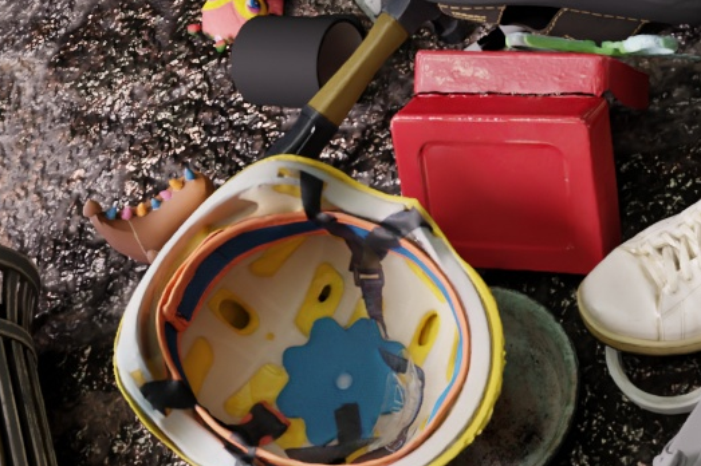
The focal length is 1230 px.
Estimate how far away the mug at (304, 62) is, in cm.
105.5
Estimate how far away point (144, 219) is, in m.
0.97
